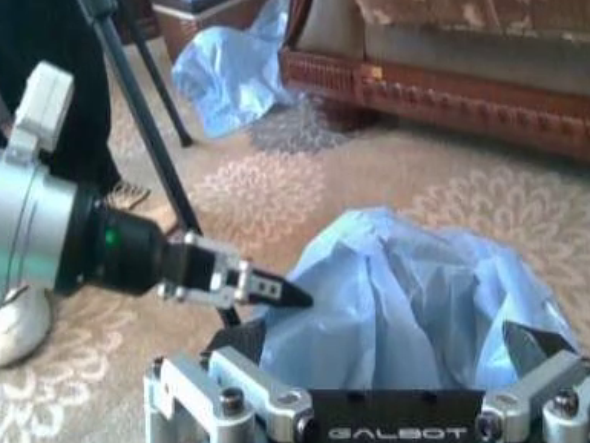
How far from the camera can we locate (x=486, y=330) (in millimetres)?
384

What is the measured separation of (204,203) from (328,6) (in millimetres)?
432

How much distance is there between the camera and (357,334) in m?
0.398

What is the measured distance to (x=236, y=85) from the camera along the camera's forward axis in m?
1.510

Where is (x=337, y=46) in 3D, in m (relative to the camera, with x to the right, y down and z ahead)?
(0.099, -0.300, 1.120)

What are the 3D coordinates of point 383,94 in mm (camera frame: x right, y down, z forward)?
(195, -209, 1066)

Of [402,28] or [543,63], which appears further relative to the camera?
[402,28]

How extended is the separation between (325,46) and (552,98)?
52.5cm

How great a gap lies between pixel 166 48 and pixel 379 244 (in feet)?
5.355

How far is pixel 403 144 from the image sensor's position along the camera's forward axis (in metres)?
1.140

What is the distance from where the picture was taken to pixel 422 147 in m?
1.112

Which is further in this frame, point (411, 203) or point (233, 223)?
point (233, 223)

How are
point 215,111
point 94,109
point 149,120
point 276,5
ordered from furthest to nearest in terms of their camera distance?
point 276,5 → point 215,111 → point 94,109 → point 149,120

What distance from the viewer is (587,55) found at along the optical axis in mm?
737

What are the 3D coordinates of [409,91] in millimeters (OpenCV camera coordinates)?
(239, -203, 1006)

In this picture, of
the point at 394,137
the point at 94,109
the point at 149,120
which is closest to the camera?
the point at 149,120

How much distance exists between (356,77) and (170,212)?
17.91 inches

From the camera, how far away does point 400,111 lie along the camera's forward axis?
1.052 m

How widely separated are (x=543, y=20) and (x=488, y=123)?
8.98 inches

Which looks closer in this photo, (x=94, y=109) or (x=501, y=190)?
(x=501, y=190)

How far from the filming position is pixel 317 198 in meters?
1.070

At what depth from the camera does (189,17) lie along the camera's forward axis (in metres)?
1.582

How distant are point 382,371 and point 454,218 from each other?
56.6 cm
